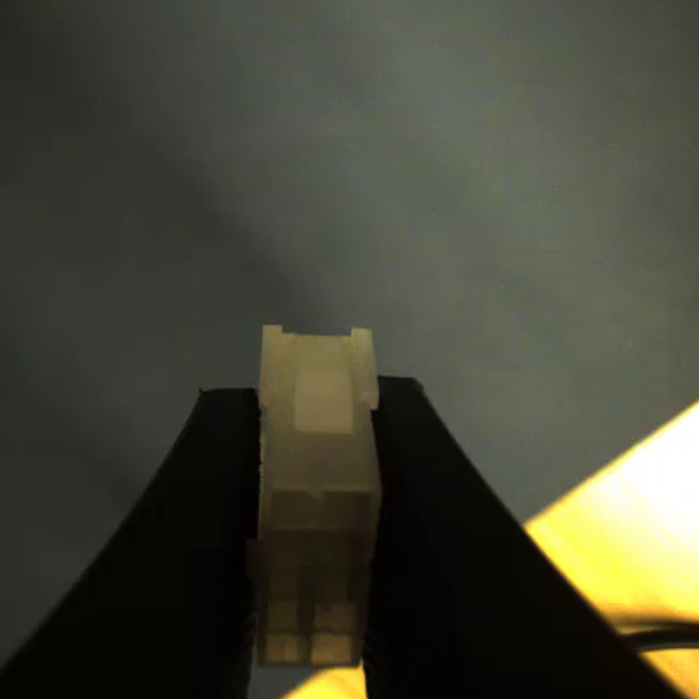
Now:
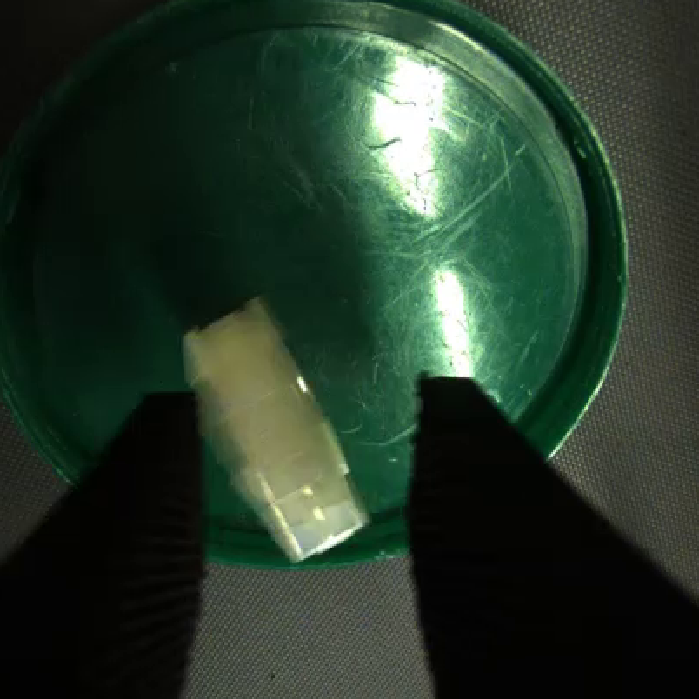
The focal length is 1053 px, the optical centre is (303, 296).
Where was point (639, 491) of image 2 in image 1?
out of view
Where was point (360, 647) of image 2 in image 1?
out of view
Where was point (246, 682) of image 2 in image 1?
out of view
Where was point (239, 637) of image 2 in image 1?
out of view
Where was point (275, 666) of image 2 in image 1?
out of view
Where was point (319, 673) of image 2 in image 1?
out of view
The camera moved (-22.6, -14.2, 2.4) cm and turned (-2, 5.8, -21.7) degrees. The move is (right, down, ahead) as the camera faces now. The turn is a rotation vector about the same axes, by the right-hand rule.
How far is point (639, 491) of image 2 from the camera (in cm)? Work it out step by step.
In image 1: out of view, so can't triangulate
Estimated depth ~ 17.5 cm
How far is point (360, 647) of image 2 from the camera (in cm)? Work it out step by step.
In image 1: out of view, so can't triangulate
Estimated depth ~ 18.0 cm
